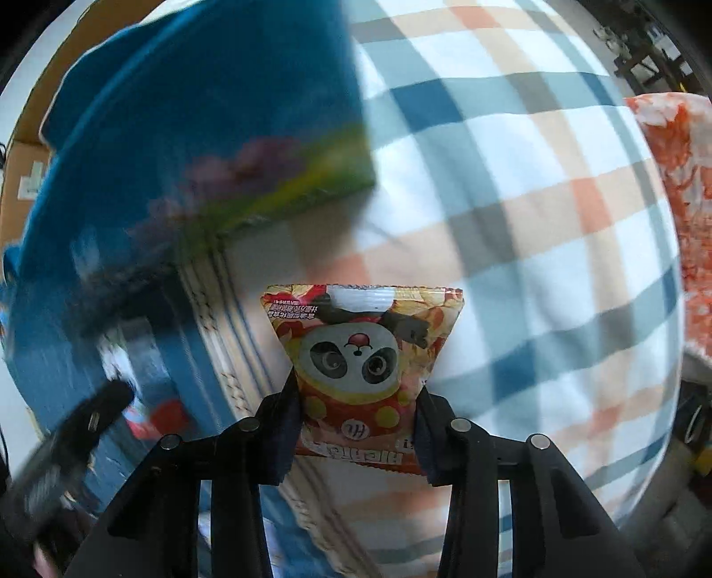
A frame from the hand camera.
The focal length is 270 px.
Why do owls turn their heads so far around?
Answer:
Their eyes can barely move in their sockets, so they turn their heads to look around.
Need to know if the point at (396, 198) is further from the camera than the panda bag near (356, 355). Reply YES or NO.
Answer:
YES
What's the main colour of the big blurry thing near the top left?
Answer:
Blue
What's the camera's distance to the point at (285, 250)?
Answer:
13.2 centimeters
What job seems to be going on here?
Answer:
Gripping a small packet
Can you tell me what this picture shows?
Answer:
Black gripper fingers are on either side of a small red and yellow packet with a cartoon panda on it, above a checked cloth with a large blue object nearby.
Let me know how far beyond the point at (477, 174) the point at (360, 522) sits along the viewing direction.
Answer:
2.6 centimeters
